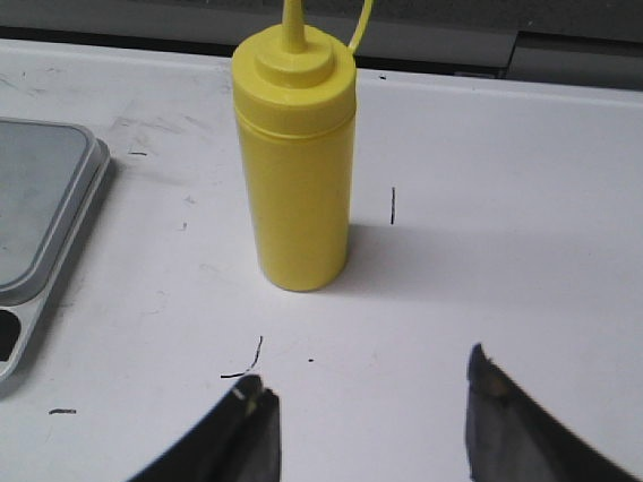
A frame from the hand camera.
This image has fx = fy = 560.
Along the gripper's forward direction, how far do the fingertips have left to the scale @ x=53, y=164? In metres, please. Digits only.
0.285
On which side, left or right, of the fingers is the scale @ x=53, y=164?
left
